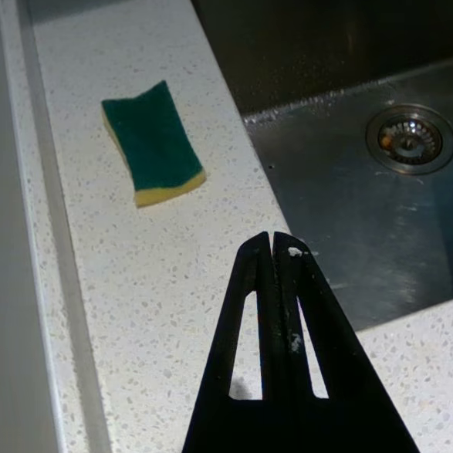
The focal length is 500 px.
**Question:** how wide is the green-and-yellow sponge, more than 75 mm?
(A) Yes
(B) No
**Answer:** (B)

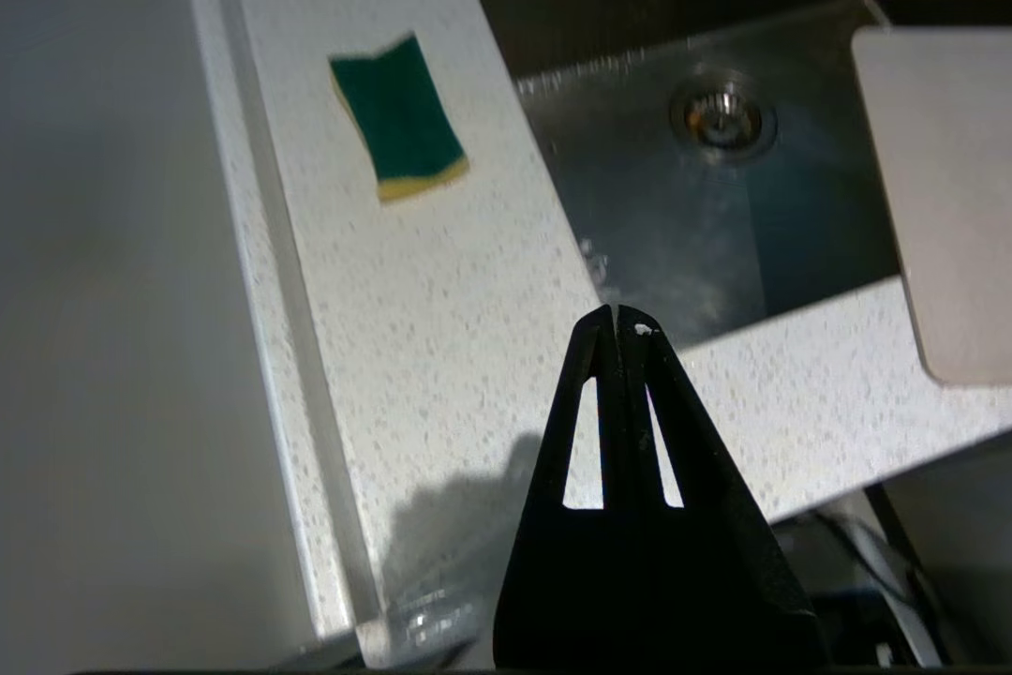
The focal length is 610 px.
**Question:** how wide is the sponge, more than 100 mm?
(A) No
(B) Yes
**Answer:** (A)

